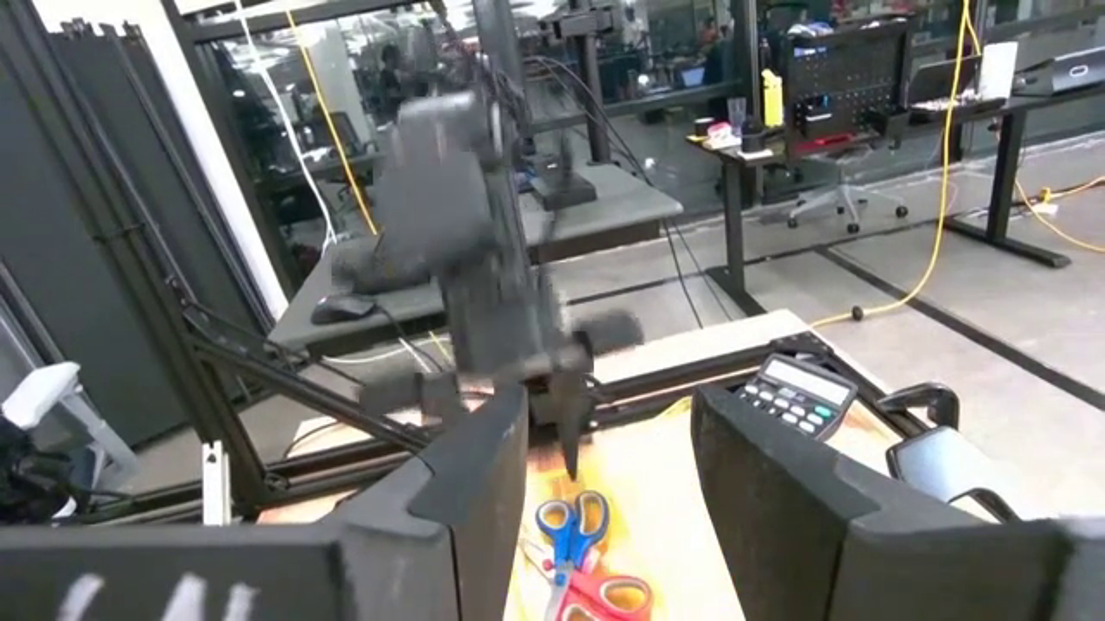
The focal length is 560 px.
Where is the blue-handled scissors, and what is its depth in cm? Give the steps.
Pixel: (574, 525)
Edges: (553, 544), (607, 527)
Apparent span = sqrt((607 - 553)^2 + (544 - 527)^2) = 57 px
Real span: about 5.4 cm
Depth = focal length * real span / apparent span = 560 * 5.4 / 57 = 53.1 cm
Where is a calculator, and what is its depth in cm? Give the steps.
Pixel: (800, 394)
Edges: (758, 373), (843, 415)
Apparent span = sqrt((843 - 758)^2 + (415 - 373)^2) = 95 px
Real span: about 10.8 cm
Depth = focal length * real span / apparent span = 560 * 10.8 / 95 = 63.7 cm
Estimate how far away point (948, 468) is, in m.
0.41
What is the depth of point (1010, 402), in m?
1.80
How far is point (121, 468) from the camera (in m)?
1.47
